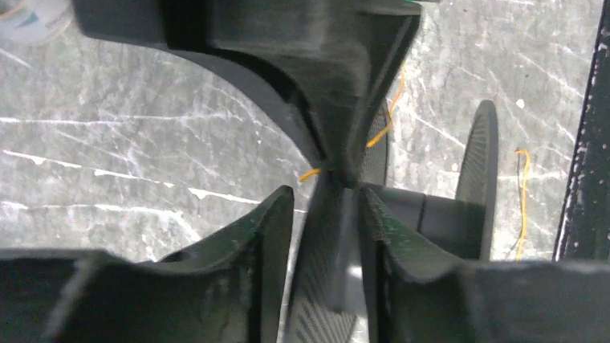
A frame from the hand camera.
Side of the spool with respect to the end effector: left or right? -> left
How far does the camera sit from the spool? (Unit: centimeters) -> 37 centimetres
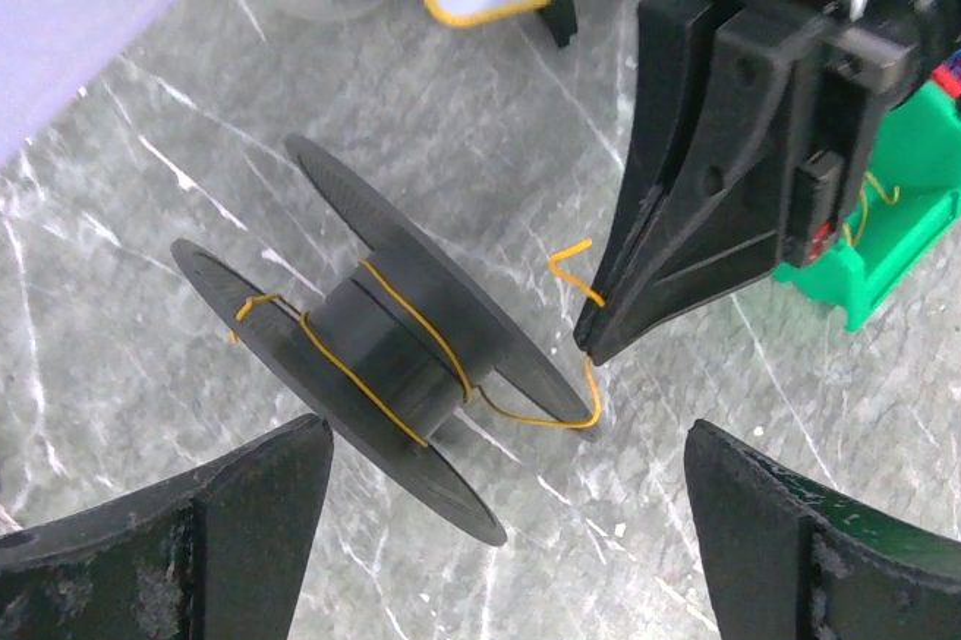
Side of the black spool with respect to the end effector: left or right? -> left
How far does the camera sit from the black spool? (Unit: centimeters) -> 24 centimetres
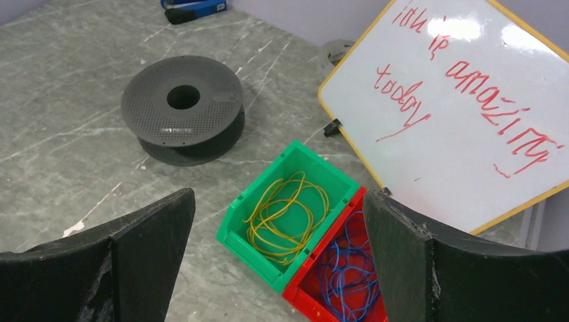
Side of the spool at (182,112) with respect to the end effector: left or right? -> left
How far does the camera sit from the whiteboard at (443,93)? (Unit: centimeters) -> 41 centimetres
